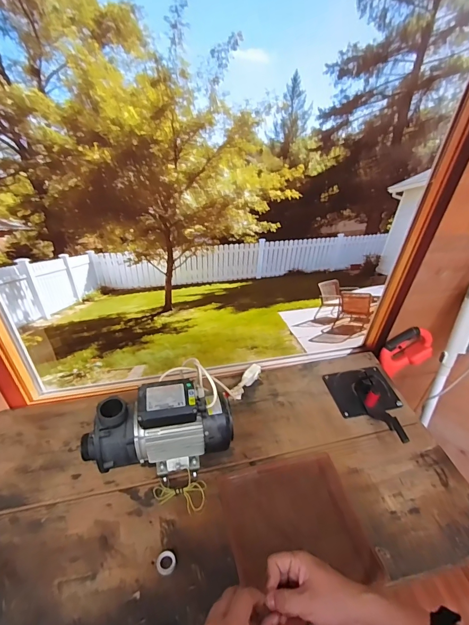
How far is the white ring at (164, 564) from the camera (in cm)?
67.5
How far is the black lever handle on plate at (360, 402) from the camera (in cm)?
98.9
